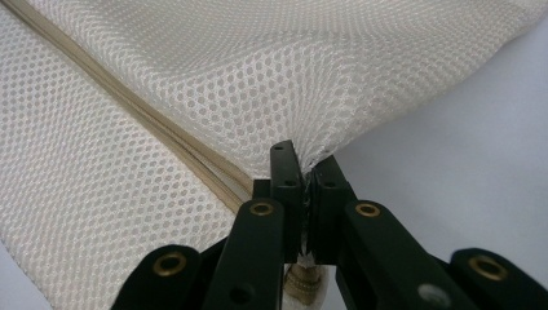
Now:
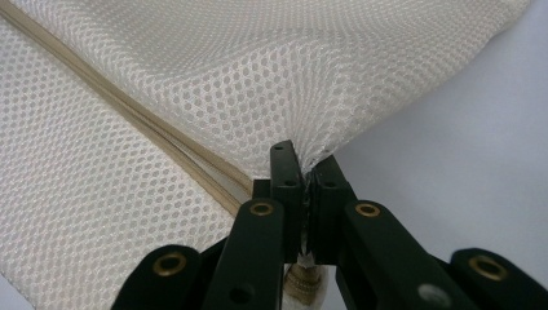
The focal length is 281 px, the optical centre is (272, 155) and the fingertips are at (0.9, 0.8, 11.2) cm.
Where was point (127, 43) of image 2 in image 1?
[136, 41]
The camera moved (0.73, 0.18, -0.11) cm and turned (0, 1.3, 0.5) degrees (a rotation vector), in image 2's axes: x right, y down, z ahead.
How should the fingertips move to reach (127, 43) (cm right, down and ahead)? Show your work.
Match in image 1: (136, 41)
Lens distortion: too large to triangulate
Depth by eye ≈ 14.4 cm
Right of the camera = (x − centre x) × depth ÷ focal length = (127 − 272) × 14.4 ÷ 281 = -7.4 cm
Down from the camera = (y − centre y) × depth ÷ focal length = (43 − 155) × 14.4 ÷ 281 = -5.7 cm
From the fingertips = (right, down, depth) − fingertips = (-7.4, -5.7, 14.4) − (0.9, 0.8, 11.2) = (-8.3, -6.5, 3.2) cm
Between the fingers? no
